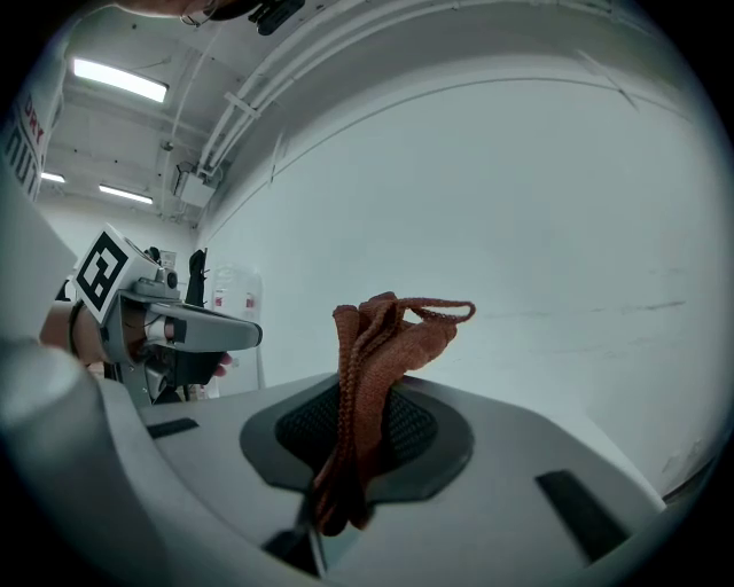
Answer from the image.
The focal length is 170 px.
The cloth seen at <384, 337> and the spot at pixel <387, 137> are 1008 mm apart.
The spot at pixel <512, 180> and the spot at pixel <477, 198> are 148 mm apart.
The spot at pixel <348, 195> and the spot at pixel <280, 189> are 758 mm apart.
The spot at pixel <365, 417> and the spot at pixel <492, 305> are 525 mm apart.
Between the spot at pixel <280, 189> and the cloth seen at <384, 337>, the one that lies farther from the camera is the spot at pixel <280, 189>.
